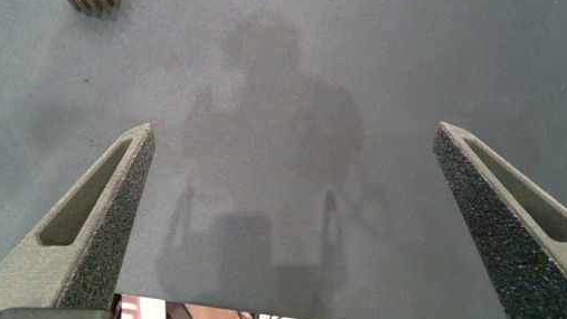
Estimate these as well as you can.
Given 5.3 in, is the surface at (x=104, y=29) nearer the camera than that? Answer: no
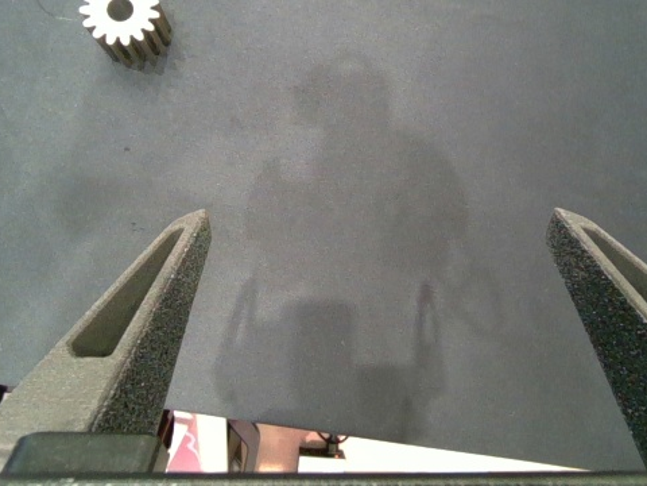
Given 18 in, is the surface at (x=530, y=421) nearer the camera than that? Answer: yes
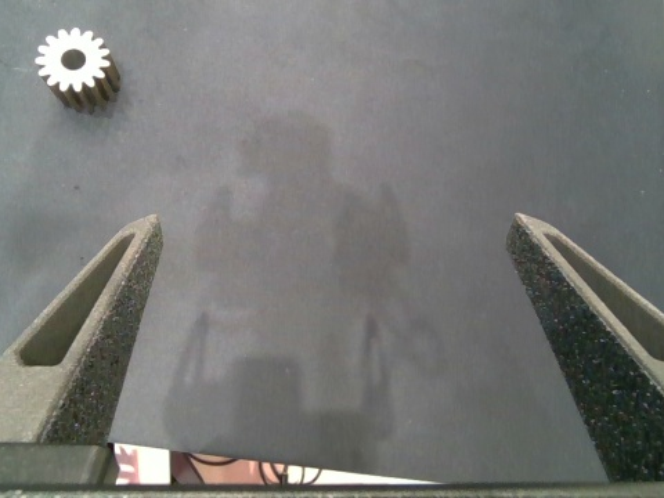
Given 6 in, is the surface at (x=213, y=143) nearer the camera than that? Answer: no
